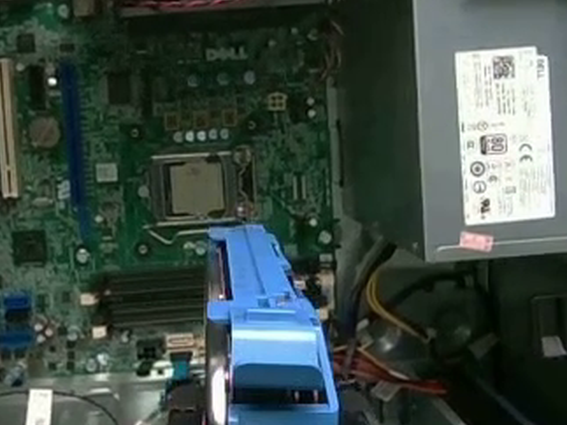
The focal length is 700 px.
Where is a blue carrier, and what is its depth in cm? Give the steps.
Position in the image: (272, 424)
Edge pixels: (228, 390), (334, 381)
Span in the image = sqrt((334 - 228)**2 + (390 - 381)**2) = 106 px
Actual span ~ 2.1 cm
Depth = focal length * actual span / span in the image = 700 * 2.1 / 106 = 13.9 cm
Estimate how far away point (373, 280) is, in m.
0.435
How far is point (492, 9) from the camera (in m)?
0.307
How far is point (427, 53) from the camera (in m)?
0.307
